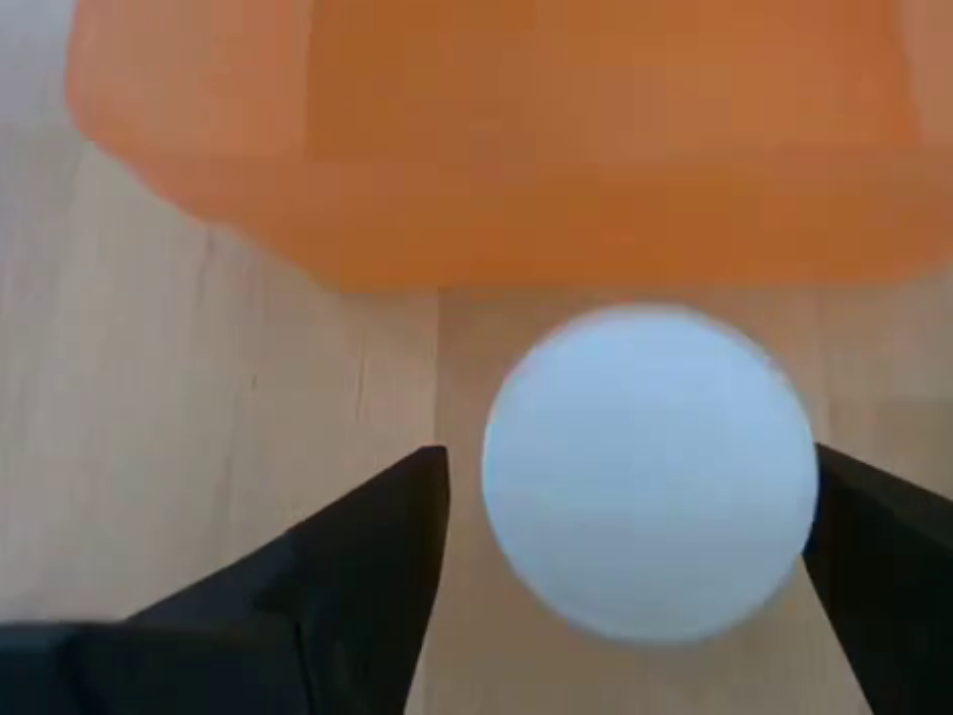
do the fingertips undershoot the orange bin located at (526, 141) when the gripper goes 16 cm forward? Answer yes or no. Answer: no
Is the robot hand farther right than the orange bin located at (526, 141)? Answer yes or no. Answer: yes
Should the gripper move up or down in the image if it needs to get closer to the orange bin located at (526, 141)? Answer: up
